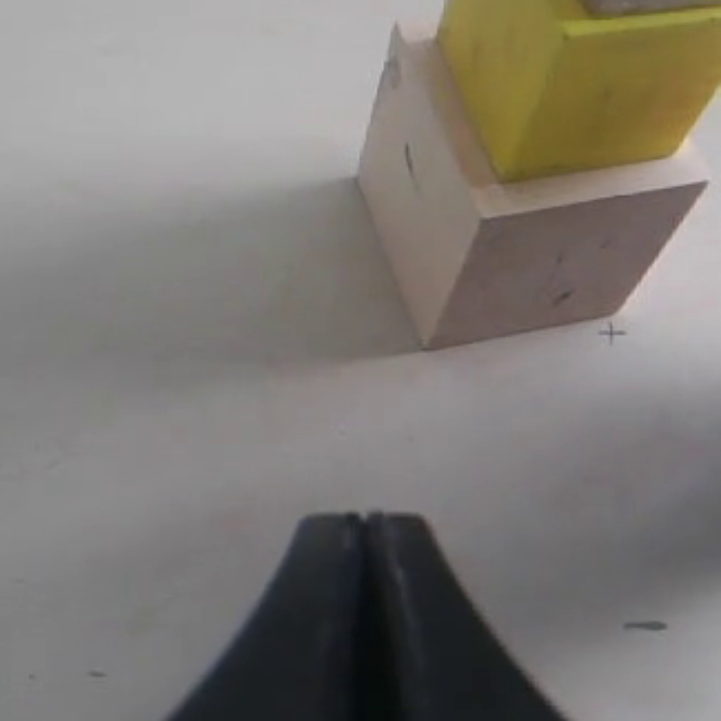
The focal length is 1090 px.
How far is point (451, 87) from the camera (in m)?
0.337
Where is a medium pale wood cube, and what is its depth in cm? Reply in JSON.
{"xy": [491, 256], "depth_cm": 33.5}
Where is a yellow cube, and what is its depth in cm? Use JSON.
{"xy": [571, 89], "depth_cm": 29.5}
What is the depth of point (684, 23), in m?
0.284
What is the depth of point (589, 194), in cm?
32.5
